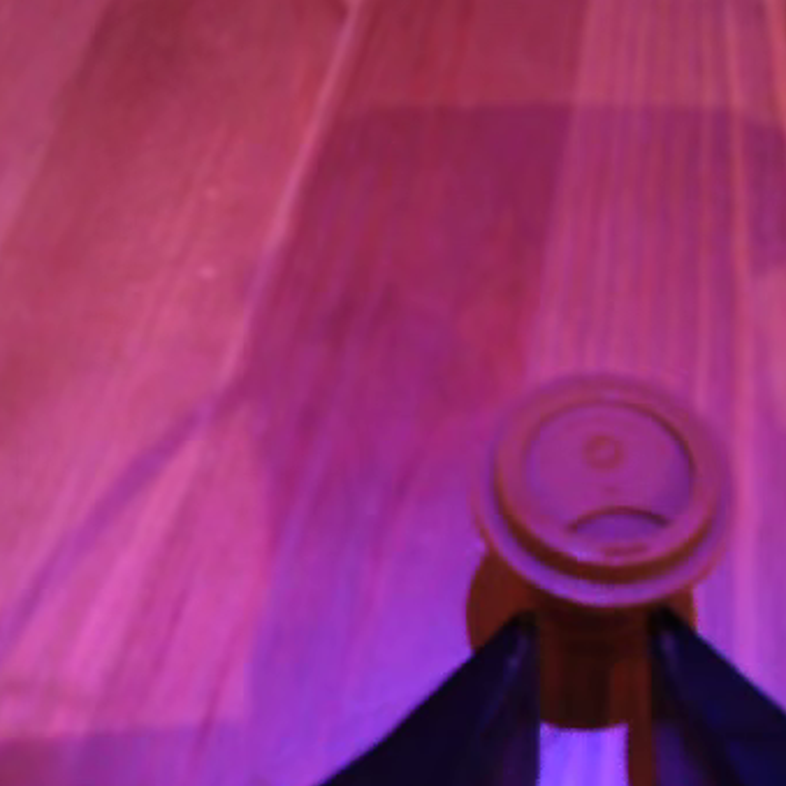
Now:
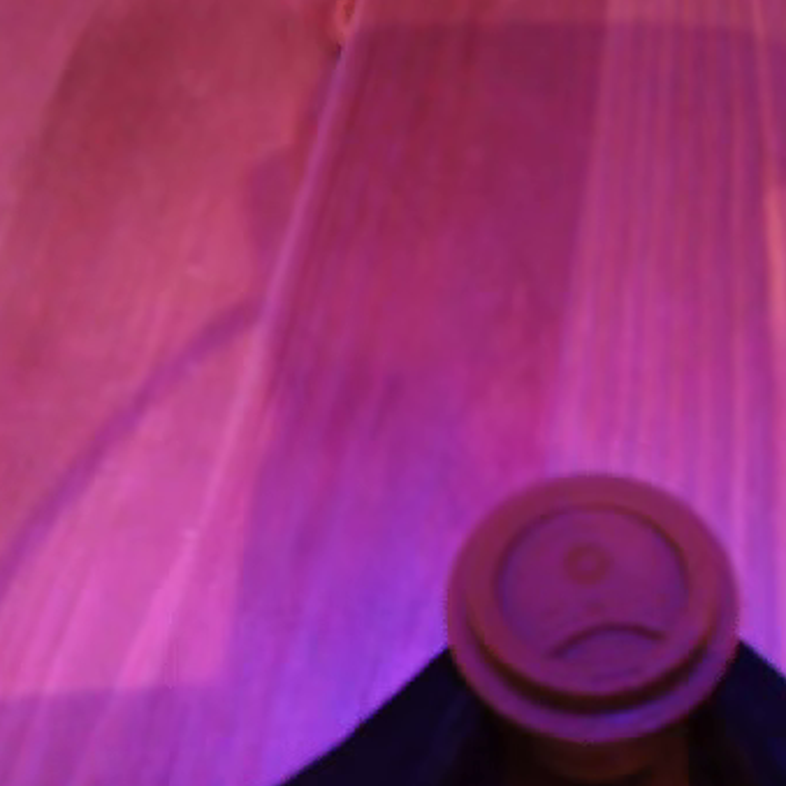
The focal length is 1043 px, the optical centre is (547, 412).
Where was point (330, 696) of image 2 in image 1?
[328, 546]
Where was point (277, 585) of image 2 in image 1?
[281, 453]
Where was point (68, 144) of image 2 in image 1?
[99, 85]
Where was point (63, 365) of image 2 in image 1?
[91, 266]
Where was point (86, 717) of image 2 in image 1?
[107, 557]
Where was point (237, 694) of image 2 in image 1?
[244, 541]
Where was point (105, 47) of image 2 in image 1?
[135, 5]
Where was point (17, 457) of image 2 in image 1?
[48, 342]
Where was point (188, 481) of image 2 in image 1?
[203, 365]
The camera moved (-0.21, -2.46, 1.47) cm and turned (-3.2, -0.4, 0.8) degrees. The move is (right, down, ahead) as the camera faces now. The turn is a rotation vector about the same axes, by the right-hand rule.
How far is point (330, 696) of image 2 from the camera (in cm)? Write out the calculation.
In image 1: (328, 546)
Lens distortion: small
With the camera's turn undone = (328, 546) rotated by (3.2, 0.4, -0.8) degrees = (338, 490)
Shift in y = 490 - 696 = -206 px
Pixels from centre = 490 - 412 = 78 px
Depth = (focal length * move down - pixels from centre * move ahead) / shift = (1043 * (-2.46) - 78 * 1.47) / (-206) = (-2565.78 - 114.66) / (-206) = -2680.44 / (-206) = 13.0 cm
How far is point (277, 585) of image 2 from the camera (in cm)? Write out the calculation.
In image 1: (281, 453)
Lens distortion: small
With the camera's turn undone = (281, 453) rotated by (3.2, 0.4, -0.8) degrees = (289, 398)
Shift in y = 398 - 585 = -187 px
Pixels from centre = 398 - 412 = -14 px
Depth = (focal length * move down - pixels from centre * move ahead) / shift = (1043 * (-2.46) - (-14) * 1.47) / (-187) = (-2565.78 - (-20.58)) / (-187) = -2545.2 / (-187) = 13.6 cm
